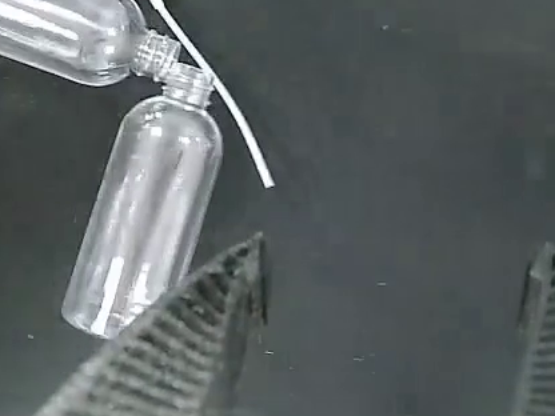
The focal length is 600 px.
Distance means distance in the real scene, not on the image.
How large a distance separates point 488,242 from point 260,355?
0.121 m

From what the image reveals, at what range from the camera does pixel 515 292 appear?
0.949 ft

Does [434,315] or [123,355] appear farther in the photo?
[434,315]

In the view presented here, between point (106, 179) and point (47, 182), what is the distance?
0.038 meters

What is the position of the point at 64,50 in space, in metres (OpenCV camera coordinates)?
(-0.082, -0.061, 0.237)

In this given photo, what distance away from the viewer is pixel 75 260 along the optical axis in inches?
10.72

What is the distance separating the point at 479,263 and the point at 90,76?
0.194 m

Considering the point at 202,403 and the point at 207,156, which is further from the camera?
the point at 207,156

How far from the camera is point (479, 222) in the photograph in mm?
288

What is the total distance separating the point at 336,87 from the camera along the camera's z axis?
0.921 ft

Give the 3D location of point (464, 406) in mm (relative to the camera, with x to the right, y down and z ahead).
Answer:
(89, 94, 289)

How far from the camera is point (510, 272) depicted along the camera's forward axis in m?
0.289

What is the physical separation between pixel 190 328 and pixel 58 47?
169 mm

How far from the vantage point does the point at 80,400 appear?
89 mm

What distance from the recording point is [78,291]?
0.246 meters

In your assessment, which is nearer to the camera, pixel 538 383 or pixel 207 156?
pixel 538 383

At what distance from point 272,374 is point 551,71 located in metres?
0.198

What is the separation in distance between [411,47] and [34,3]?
163mm

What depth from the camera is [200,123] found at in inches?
9.60

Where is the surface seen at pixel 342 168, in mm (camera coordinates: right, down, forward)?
(30, -18, 282)

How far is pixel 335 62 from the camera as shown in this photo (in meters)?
0.280
